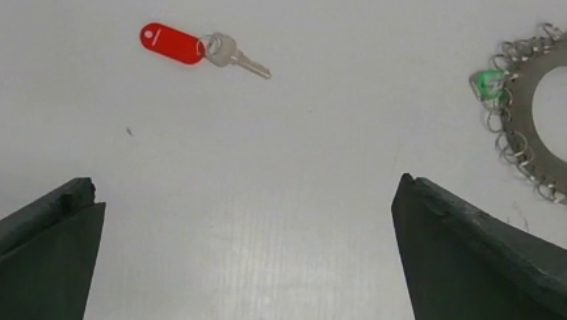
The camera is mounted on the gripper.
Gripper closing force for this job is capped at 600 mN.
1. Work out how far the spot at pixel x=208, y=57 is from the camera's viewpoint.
42.9 centimetres
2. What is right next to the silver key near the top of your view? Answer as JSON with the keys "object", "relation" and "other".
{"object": "red tag", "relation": "next to", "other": "silver key"}
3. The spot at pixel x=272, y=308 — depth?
41.0 centimetres
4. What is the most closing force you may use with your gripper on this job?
The closing force may be at most 600 mN.
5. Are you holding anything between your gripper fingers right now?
No, nothing is held.
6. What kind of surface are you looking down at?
It is a plain, pale grey-white flat surface.
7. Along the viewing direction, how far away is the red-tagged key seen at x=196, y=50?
42.6 centimetres
